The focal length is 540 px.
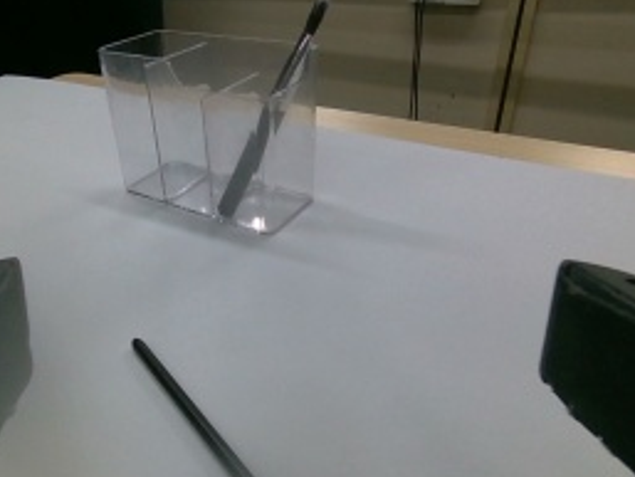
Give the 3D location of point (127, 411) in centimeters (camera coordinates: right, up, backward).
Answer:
(-7.8, -7.1, -21.0)

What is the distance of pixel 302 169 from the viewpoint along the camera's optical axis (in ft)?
1.101

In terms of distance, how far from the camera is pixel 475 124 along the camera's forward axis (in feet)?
5.053

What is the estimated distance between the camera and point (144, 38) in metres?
0.349

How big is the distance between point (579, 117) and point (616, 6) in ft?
0.842

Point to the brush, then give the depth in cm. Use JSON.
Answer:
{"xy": [260, 124], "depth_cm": 28.6}

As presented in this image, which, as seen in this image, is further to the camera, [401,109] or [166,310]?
[401,109]

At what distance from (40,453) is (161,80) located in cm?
20.7

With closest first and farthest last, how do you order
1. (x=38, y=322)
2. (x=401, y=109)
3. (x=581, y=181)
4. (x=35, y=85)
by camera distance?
(x=38, y=322)
(x=581, y=181)
(x=35, y=85)
(x=401, y=109)

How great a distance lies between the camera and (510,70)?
144.0cm

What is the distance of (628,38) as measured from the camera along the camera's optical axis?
51.70 inches

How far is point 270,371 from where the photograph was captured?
0.232m

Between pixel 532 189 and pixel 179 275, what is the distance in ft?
0.782

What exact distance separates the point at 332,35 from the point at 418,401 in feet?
4.813

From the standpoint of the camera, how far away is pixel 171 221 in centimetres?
33.7

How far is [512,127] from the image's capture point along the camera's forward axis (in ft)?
4.967

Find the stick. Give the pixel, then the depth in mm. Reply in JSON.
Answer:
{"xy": [208, 431], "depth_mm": 200}

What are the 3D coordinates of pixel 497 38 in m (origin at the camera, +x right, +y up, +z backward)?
(0.438, 0.496, -1.409)

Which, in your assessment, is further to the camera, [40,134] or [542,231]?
[40,134]
